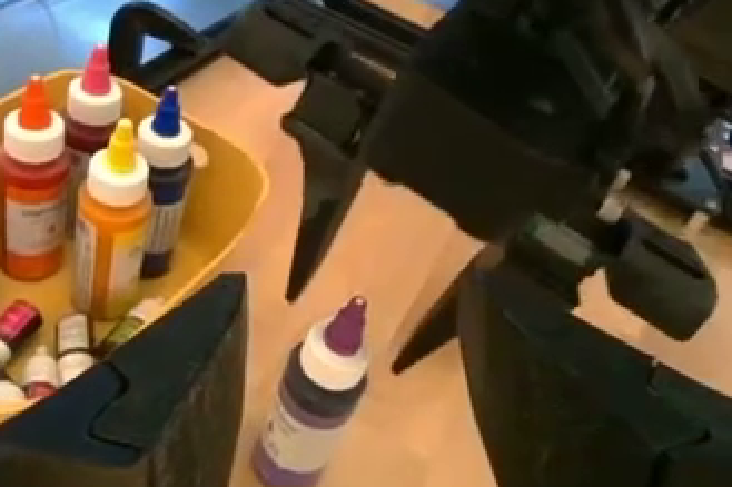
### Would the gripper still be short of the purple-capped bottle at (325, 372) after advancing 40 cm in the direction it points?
no

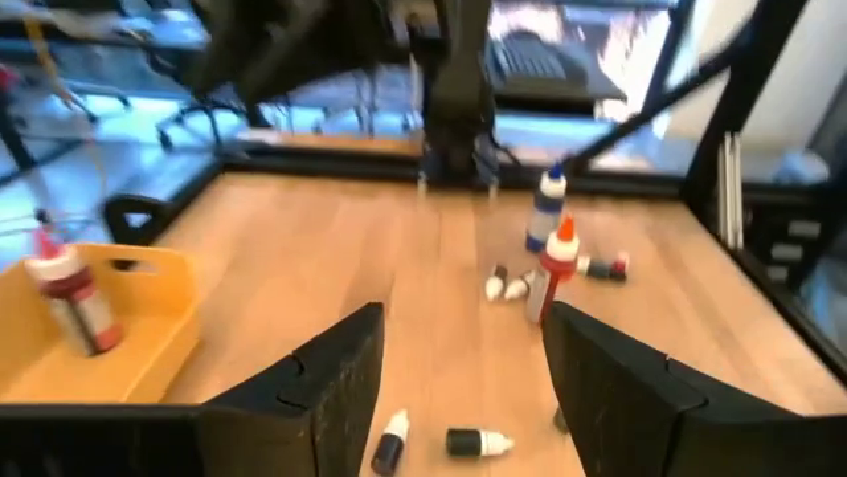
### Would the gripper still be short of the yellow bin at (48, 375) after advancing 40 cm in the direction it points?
no

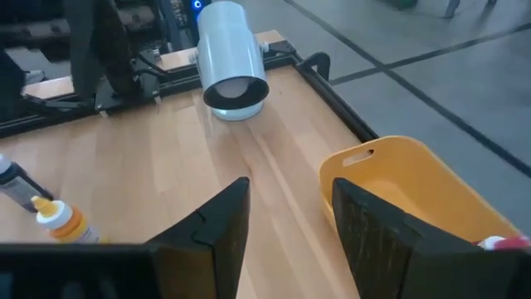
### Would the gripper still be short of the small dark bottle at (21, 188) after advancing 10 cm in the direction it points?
yes

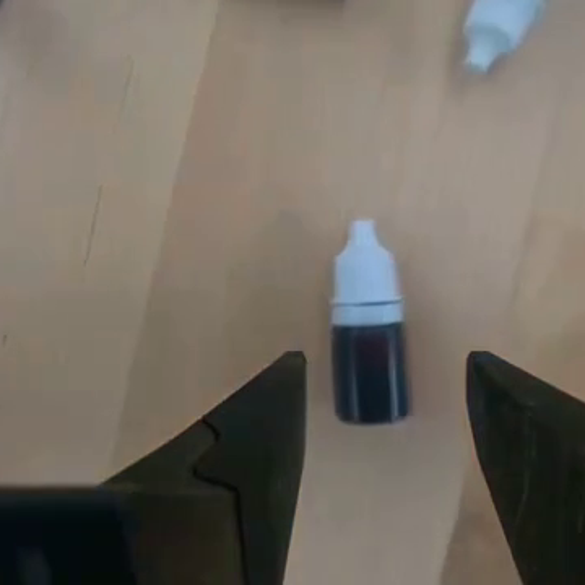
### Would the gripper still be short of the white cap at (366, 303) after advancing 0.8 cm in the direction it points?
yes

